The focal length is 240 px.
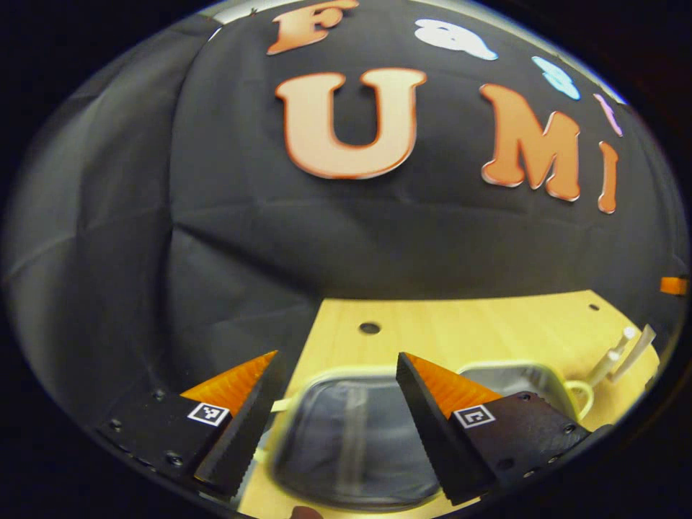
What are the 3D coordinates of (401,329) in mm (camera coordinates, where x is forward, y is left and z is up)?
(533, -138, -194)

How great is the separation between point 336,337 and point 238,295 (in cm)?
32.3

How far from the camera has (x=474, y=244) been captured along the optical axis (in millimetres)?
543

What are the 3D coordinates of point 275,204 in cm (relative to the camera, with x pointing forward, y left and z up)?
(53.2, 17.2, 15.4)

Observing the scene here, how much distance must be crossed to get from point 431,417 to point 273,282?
622mm

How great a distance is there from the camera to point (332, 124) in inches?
16.63

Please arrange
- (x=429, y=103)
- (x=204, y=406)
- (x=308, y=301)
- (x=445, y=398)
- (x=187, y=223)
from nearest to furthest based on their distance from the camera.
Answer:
(x=204, y=406)
(x=445, y=398)
(x=429, y=103)
(x=187, y=223)
(x=308, y=301)

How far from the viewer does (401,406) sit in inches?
10.71

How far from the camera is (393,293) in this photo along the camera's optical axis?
66.1 cm

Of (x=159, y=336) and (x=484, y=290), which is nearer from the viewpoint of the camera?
(x=159, y=336)

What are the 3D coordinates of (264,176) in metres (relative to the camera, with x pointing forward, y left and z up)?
(0.494, 0.192, 0.224)

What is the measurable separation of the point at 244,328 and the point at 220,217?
1.235 feet

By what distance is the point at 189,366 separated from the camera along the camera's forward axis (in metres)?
0.54

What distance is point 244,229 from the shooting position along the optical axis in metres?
0.56

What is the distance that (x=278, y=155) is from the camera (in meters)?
0.47

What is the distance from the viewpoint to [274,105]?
0.40 meters

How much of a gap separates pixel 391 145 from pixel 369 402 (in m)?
0.55

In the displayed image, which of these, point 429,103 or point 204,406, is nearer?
point 204,406

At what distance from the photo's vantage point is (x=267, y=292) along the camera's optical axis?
0.64 metres

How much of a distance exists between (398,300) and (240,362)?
562mm

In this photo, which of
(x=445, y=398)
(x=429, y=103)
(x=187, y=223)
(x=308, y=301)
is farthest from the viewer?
(x=308, y=301)

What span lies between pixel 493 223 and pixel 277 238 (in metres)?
0.56
